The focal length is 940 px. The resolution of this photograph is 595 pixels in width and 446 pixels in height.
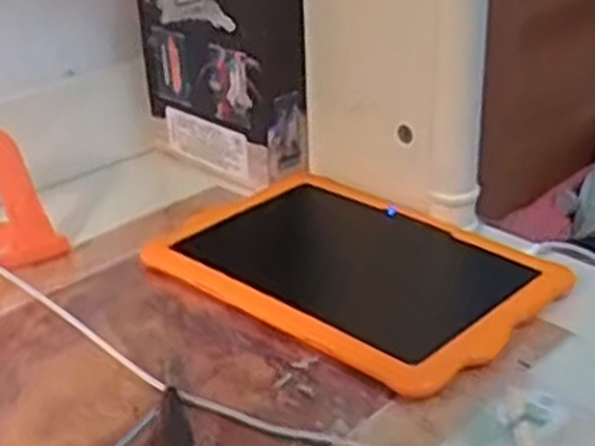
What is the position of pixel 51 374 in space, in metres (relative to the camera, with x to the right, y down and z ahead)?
(-0.148, 0.092, 0.573)

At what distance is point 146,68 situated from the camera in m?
0.862

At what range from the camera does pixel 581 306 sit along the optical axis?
2.008 feet

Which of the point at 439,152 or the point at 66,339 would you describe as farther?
the point at 439,152

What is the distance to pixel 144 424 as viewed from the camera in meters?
0.525

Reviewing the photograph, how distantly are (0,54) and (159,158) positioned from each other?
0.560 feet

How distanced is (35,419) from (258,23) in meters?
0.354

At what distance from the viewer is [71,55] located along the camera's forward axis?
0.823 meters

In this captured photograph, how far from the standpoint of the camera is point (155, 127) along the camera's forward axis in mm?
876

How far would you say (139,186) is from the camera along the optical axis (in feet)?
2.718

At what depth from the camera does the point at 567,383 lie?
1.774 ft

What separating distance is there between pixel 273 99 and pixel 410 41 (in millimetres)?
128

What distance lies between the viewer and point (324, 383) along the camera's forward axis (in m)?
0.554

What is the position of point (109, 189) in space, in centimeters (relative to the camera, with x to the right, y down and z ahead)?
(-16.1, -2.8, 82.0)

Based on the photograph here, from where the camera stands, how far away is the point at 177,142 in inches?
33.81

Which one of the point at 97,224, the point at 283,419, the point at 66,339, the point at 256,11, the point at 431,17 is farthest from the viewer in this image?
the point at 97,224

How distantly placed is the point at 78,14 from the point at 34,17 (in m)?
0.045

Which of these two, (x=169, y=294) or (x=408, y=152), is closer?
(x=169, y=294)

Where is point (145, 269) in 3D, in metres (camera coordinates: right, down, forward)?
(-0.109, 0.034, 0.681)

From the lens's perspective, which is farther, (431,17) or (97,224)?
(97,224)

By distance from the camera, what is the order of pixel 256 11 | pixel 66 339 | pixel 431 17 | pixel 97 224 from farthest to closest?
pixel 97 224 > pixel 256 11 > pixel 431 17 > pixel 66 339

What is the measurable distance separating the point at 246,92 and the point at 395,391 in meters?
0.317
